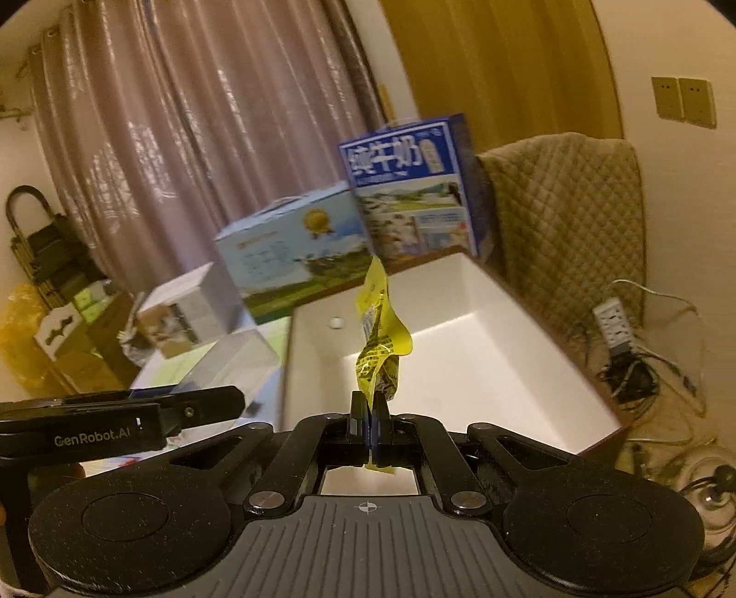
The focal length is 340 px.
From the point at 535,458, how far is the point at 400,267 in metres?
0.403

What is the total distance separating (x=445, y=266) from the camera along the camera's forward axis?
0.463m

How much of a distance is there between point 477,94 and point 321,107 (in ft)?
3.010

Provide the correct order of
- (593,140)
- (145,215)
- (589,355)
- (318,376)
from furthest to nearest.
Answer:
(145,215) → (589,355) → (593,140) → (318,376)

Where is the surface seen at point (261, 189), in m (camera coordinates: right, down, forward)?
(-0.476, -0.590, 1.436)

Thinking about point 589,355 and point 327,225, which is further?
point 589,355

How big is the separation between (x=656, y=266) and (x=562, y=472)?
0.889 meters

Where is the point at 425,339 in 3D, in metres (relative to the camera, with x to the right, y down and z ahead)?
(0.085, 0.030, 0.493)

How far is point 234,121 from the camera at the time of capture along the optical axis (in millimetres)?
1257

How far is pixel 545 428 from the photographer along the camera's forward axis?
30.7 centimetres

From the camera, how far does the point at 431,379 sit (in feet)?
1.396

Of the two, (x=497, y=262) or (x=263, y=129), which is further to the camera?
(x=263, y=129)

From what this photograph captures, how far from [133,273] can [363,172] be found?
1651 millimetres

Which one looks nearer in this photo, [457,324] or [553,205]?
[457,324]

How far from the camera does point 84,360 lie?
1.008 m

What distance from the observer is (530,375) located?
0.339 m

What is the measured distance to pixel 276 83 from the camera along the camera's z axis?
1186 millimetres

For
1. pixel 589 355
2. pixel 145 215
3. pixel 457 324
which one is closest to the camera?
pixel 457 324

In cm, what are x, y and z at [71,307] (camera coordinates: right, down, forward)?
(-144.3, -6.0, 122.5)

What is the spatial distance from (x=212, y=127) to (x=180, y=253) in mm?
670

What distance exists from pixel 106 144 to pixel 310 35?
1.146m

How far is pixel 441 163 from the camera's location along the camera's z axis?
508 mm

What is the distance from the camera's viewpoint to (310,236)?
607mm
